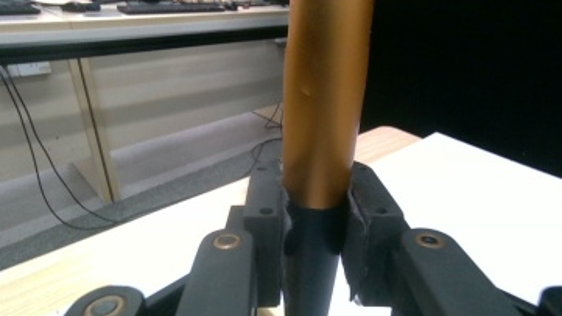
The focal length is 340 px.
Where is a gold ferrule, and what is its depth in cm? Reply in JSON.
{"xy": [326, 63], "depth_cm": 7.2}
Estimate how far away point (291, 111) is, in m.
0.078
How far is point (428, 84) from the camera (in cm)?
109.0
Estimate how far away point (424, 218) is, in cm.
38.8
